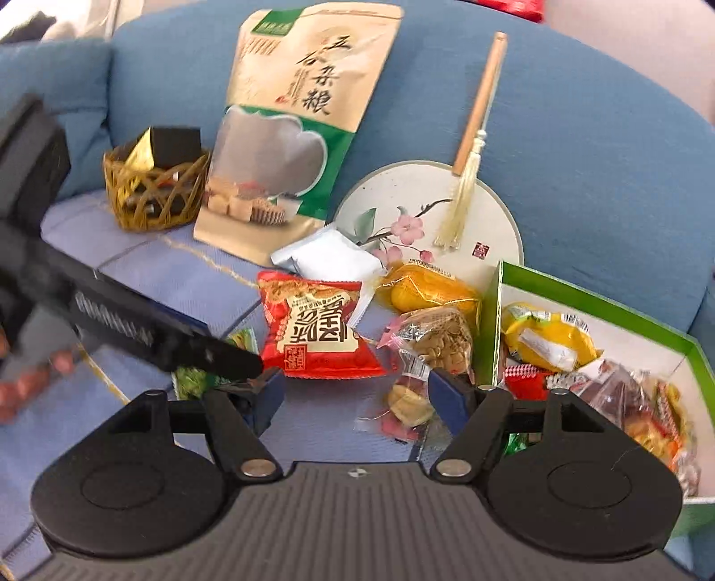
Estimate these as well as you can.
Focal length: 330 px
Find the real distance, not the image one, between pixel (496, 482) and the tall grain bag @ (291, 148). Answer in centimeters.

30.7

Need the closer of the red packet @ (320, 333) and the green box @ (596, 301) to the camera.

red packet

How far is the white pouch @ (329, 255) from where the picture was taken (centimeters)?

29.6

Is the yellow packet @ (425, 288) more distant from the camera than 70 cm? Write 1 for yes and 0 for no.

0

From where this photo was taken, how far away is the round painted fan @ (429, 215) (centimeters)?

31.4

